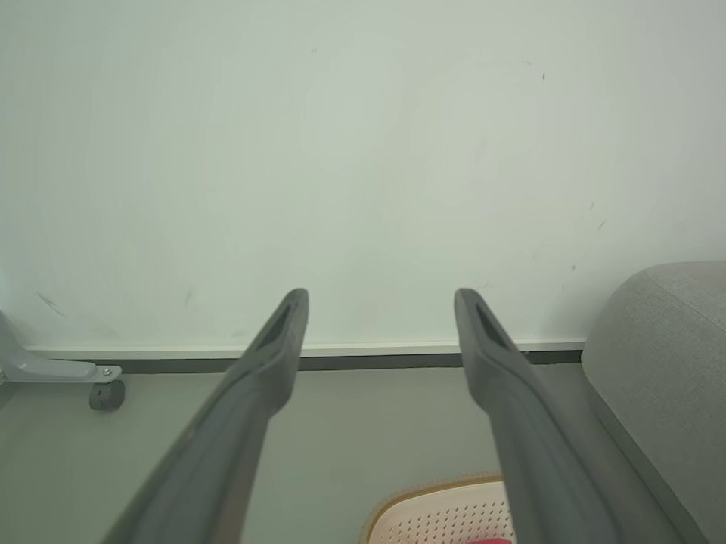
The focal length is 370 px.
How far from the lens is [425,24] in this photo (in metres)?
0.53

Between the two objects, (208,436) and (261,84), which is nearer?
(208,436)

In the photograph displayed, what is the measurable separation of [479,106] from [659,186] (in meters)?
0.39

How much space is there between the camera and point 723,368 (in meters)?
0.41

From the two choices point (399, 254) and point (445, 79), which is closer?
point (445, 79)

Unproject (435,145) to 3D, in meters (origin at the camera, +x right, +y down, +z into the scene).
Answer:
(0.121, -0.208, 0.600)

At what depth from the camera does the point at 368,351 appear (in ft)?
2.52

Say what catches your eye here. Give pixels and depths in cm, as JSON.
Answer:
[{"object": "black caster", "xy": [107, 394], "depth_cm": 65.4}]

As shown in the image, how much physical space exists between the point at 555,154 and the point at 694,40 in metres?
0.27

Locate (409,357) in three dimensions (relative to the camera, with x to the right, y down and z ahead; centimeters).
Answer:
(10.4, 18.9, 79.3)

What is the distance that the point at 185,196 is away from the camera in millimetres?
616

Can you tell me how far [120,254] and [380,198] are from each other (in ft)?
1.53

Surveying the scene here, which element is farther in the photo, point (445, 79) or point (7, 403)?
point (7, 403)

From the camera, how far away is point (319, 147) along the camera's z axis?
59.3 cm

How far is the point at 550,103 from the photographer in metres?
0.58

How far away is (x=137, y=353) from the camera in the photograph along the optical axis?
28.80 inches

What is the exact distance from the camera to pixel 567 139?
60.2 cm

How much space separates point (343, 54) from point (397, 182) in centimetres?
20.5
